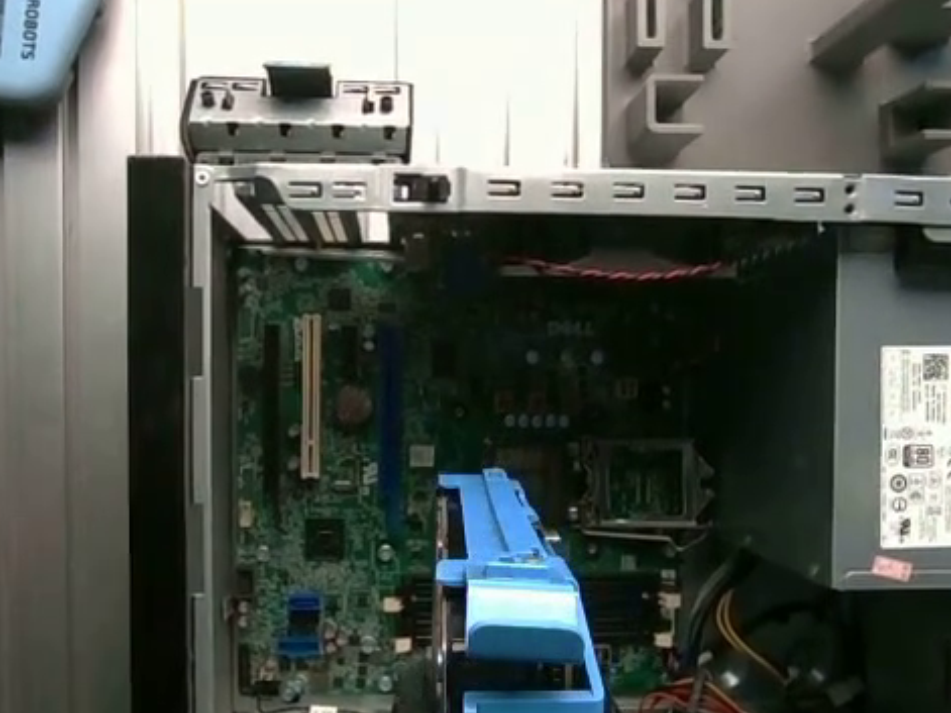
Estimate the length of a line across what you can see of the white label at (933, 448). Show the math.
Physical size ≈ 7.7 cm
Endpoints: (933, 346), (933, 546)
Size in the image = 546 - 346 = 200 px
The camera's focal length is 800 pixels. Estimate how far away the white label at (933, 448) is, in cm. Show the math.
Depth = focal length · physical size / size in the image = 800 · 7.7 / 200 = 30.8 cm
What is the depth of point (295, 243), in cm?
42.1
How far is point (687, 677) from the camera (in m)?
0.429
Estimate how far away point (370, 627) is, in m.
0.433
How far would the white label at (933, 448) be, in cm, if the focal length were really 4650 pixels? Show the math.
Depth = focal length · physical size / size in the image = 4650 · 7.7 / 200 = 179.0 cm
